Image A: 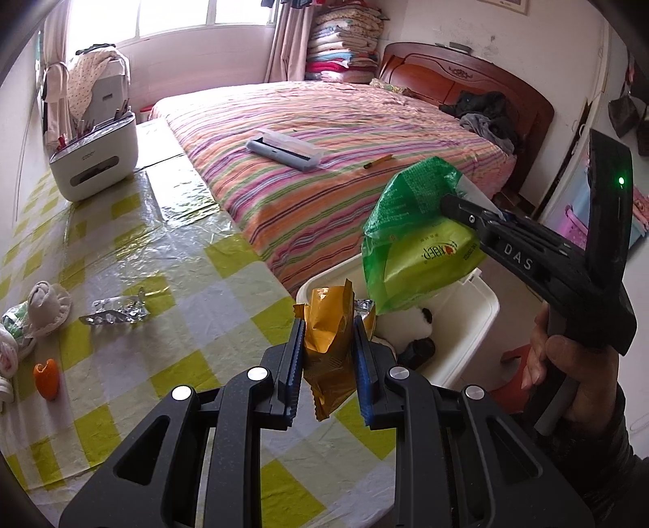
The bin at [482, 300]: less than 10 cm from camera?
No
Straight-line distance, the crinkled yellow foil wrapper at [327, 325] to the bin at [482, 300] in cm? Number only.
27.9
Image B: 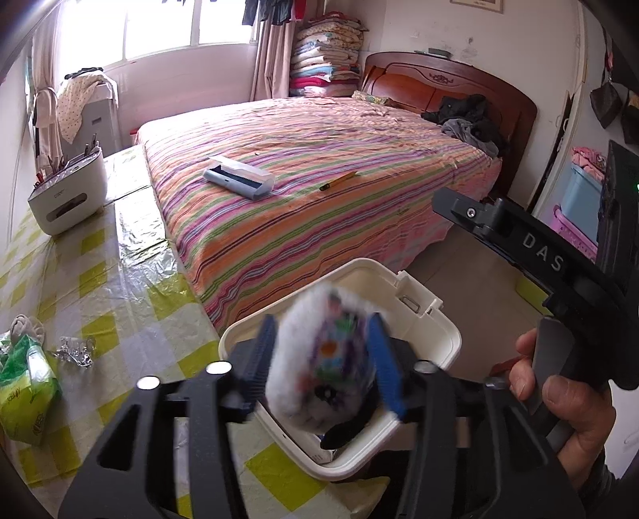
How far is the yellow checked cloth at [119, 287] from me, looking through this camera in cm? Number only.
24.2
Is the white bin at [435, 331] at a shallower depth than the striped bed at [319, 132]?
Yes
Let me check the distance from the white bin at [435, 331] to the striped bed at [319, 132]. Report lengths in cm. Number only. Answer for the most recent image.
74.0
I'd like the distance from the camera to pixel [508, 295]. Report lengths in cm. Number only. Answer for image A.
97.5
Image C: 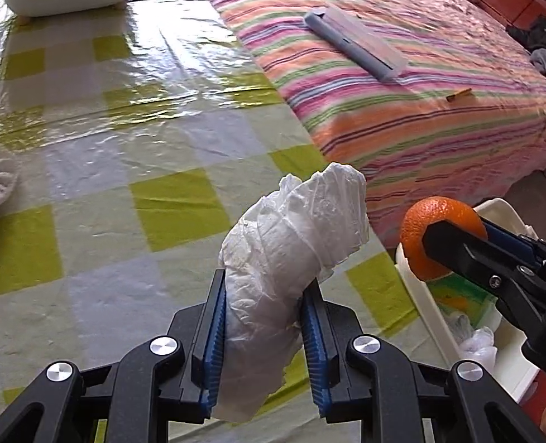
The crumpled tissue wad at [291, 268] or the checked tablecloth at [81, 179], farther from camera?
checked tablecloth
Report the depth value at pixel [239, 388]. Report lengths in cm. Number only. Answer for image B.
7.0
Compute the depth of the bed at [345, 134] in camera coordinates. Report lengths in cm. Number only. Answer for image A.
58.1
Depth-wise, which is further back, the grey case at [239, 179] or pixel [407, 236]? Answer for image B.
pixel [407, 236]
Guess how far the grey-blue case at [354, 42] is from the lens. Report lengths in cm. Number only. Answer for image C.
41.1
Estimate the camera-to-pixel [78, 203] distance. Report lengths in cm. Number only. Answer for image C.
20.3
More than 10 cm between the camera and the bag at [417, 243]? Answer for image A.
Yes
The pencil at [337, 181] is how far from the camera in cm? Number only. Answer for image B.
46.4
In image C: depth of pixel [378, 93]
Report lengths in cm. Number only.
38.1
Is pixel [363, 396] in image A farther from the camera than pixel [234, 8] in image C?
No
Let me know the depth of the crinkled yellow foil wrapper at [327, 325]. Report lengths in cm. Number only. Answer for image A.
10.1
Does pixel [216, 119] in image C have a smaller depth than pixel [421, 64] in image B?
Yes
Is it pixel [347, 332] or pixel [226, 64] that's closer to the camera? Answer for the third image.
pixel [347, 332]
